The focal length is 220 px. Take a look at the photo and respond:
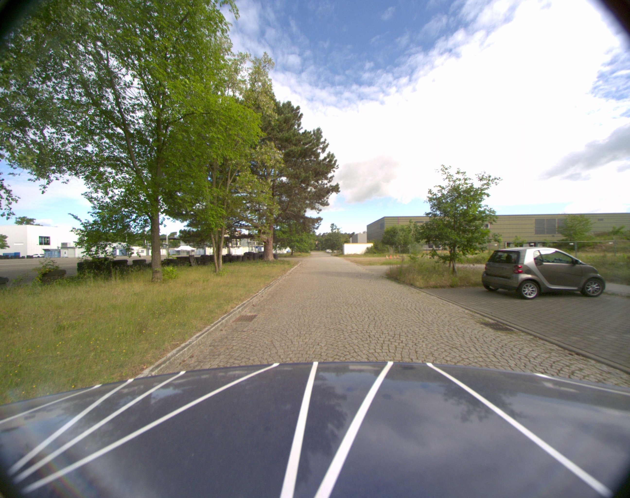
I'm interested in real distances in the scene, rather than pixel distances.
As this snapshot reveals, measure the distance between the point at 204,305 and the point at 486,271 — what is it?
30.2 ft

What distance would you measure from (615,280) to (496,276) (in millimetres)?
5605

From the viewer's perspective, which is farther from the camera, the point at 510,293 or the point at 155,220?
the point at 155,220

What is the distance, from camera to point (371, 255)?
43.5 meters

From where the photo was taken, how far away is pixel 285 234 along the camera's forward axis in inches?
1831

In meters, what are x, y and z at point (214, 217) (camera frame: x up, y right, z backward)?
(1.42, -4.29, -9.35)

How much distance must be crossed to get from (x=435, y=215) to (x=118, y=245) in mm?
14870

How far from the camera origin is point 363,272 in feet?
52.5

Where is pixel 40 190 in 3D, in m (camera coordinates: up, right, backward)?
(2.03, -9.13, -7.34)

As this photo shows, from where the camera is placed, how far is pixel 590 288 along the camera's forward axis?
6555mm

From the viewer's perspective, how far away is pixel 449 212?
9.81m

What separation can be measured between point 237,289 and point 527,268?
31.3 feet

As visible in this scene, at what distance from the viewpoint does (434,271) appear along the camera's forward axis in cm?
1254

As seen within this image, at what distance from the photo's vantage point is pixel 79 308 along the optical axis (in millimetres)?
5261

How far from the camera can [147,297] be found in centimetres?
643

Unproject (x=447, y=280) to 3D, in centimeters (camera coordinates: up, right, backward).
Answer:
(-127, 576, -972)

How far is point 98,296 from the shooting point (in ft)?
22.4

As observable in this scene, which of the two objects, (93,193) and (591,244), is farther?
(591,244)

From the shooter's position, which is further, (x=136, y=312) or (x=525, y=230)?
(x=525, y=230)

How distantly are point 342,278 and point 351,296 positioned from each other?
4.84m

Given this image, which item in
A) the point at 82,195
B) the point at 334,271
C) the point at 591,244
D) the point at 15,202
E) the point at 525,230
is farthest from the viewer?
the point at 525,230

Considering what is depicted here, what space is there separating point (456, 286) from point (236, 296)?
333 inches

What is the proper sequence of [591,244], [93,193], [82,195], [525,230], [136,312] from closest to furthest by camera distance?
1. [136,312]
2. [82,195]
3. [93,193]
4. [591,244]
5. [525,230]
